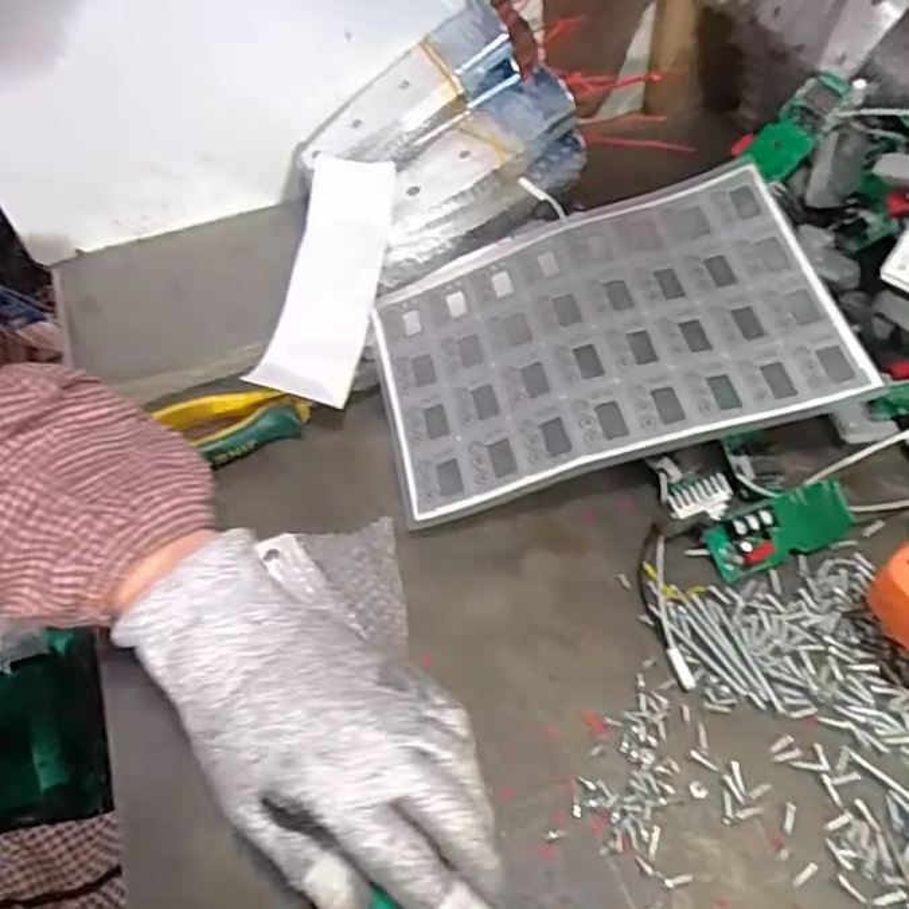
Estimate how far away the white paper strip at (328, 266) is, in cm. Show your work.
Edge pixels: (366, 163), (293, 395)
True span ~ 17.6 cm
Apparent span = sqrt((366 - 293)**2 + (395 - 163)**2) = 243 px
Focal length ~ 770 px
Depth = focal length * true span / apparent span = 770 * 17.6 / 243 = 55.8 cm
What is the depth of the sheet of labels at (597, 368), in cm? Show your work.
Edge pixels: (386, 410), (825, 285)
True span ~ 27.7 cm
Apparent span = sqrt((825 - 386)**2 + (410 - 285)**2) = 456 px
Depth = focal length * true span / apparent span = 770 * 27.7 / 456 = 46.8 cm
